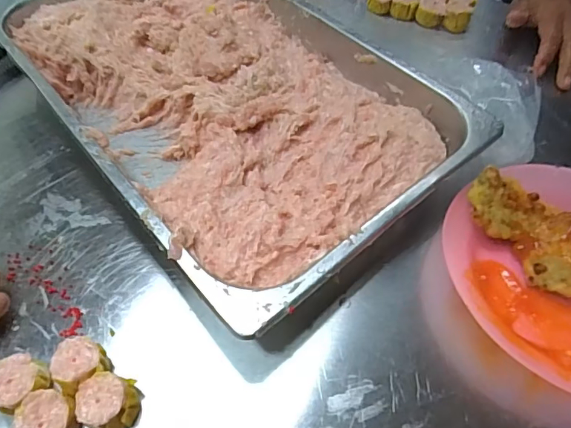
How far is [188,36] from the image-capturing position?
0.538m

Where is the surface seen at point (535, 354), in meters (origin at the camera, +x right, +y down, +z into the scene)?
(0.184, 0.103, 0.356)

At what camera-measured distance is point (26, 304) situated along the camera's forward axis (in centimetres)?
40.0

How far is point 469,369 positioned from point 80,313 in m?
0.326

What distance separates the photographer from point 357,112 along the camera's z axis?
1.620 feet

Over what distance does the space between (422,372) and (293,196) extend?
0.182 m

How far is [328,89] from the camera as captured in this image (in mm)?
509

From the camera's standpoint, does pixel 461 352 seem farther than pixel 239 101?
No

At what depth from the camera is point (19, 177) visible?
0.481m

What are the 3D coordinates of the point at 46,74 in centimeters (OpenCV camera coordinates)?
(-27.2, -15.9, 51.1)

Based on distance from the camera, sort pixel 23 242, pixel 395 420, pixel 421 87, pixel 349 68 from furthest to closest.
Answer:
pixel 349 68, pixel 421 87, pixel 23 242, pixel 395 420

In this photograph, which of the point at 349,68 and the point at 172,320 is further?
the point at 349,68

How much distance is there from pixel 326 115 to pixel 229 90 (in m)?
0.111

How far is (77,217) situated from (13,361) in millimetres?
152

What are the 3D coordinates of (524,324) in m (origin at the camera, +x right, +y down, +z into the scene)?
(0.199, 0.092, 0.401)

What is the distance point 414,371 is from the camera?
1.235 ft

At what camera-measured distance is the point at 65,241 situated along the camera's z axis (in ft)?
1.434

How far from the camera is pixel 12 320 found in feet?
1.281

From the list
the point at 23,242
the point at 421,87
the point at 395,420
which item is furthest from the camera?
the point at 421,87

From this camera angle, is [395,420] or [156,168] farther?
[156,168]

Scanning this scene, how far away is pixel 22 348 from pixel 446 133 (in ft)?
1.438

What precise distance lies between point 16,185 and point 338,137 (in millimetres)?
340

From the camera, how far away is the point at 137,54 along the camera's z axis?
555 millimetres
